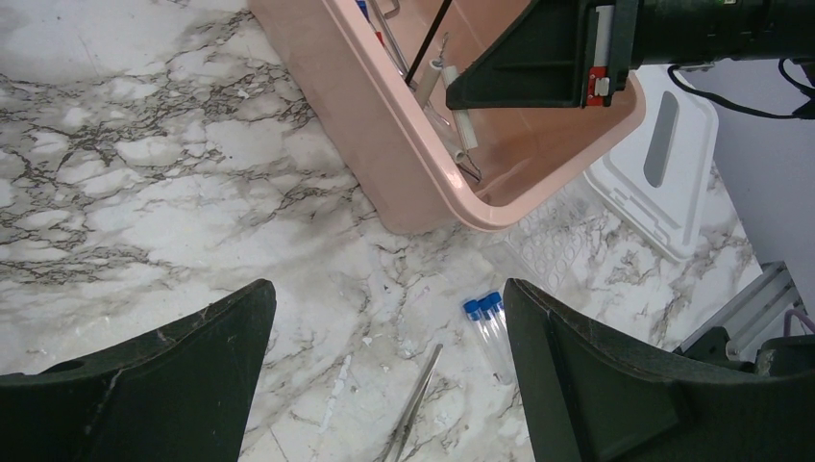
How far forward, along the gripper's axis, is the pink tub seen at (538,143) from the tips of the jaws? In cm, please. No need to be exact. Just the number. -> 24
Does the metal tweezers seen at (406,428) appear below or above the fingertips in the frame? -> below
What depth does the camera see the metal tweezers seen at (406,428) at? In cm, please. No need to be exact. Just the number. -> 34
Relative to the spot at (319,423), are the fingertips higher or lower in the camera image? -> higher
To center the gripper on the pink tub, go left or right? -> right
